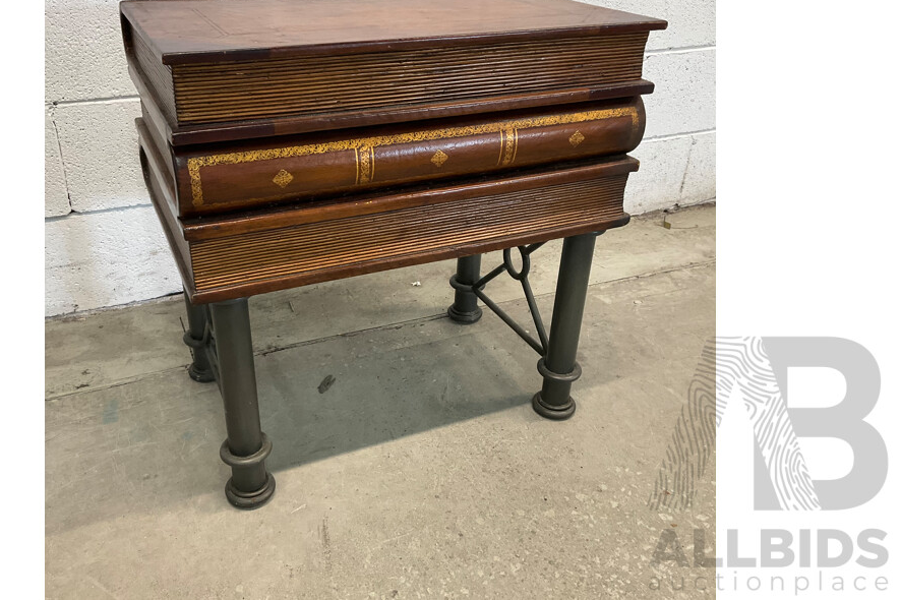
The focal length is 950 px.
Where along the depth axis is the brown leather spine at 388,156, counting from the camera (feet)? Leave out the unit. -> 4.0
How much further from the lens than the spot at pixel 633,27 is the spot at pixel 105,47 (feet)? Leave out the unit. -> 1.6
Camera distance of the spot at pixel 324,443 (feet)? Leave out the unit. -> 5.2
So how far away from us is the stacked book table in this picture (feet)? Leave out the unit. -> 4.0
The spot at pixel 427,156 is how far from the camera (feet)? Leave out the unit. -> 4.1
How far is the stacked book table at 378,158 away from the spot at pixel 324,443 (feet)? Leave out the unit. -> 1.9
